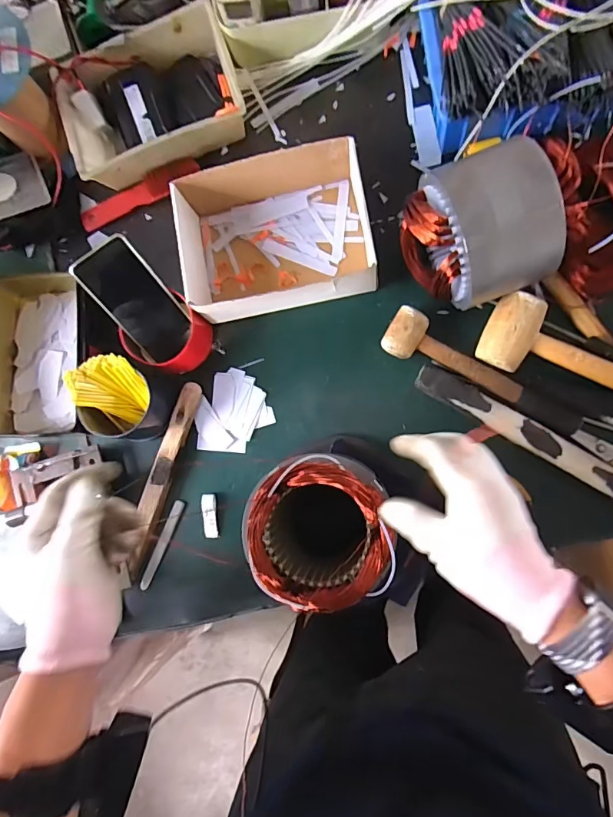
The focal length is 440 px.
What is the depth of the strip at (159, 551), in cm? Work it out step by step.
Opposite edges: (181, 500), (142, 591)
Physical span ≈ 13.7 cm
Span in pixels = √((181 - 142)² + (591 - 500)²) = 99 px
Depth = focal length · physical span / span in pixels = 440 · 13.7 / 99 = 60.9 cm
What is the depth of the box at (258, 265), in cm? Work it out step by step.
Opposite edges: (178, 252), (368, 212)
Physical span ≈ 25.8 cm
Span in pixels = √((368 - 178)² + (252 - 212)²) = 194 px
Depth = focal length · physical span / span in pixels = 440 · 25.8 / 194 = 58.5 cm
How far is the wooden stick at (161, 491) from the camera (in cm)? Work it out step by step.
Opposite edges: (192, 381), (128, 577)
Physical span ≈ 28.5 cm
Span in pixels = √((192 - 128)² + (577 - 381)²) = 206 px
Depth = focal length · physical span / span in pixels = 440 · 28.5 / 206 = 60.9 cm
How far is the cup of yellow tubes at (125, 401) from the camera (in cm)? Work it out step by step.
Opposite edges: (69, 397), (174, 397)
Physical span ≈ 13.9 cm
Span in pixels = 174 - 69 = 105 px
Depth = focal length · physical span / span in pixels = 440 · 13.9 / 105 = 58.2 cm
